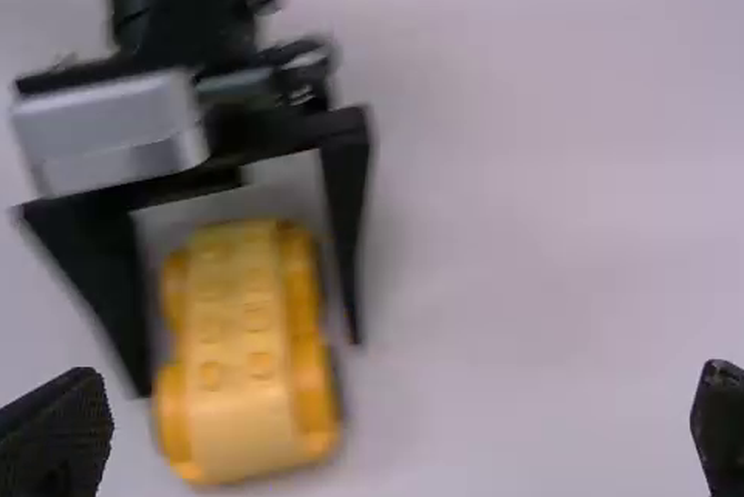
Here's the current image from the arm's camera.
Does the yellow block seen at (246, 404) lie on the left-hand or right-hand side of the gripper?
left
up or down in the picture so the gripper points at the yellow block seen at (246, 404)
down
How far forward must the end effector still travel before its fingertips draw level with the yellow block seen at (246, 404)? Round it.
3 inches
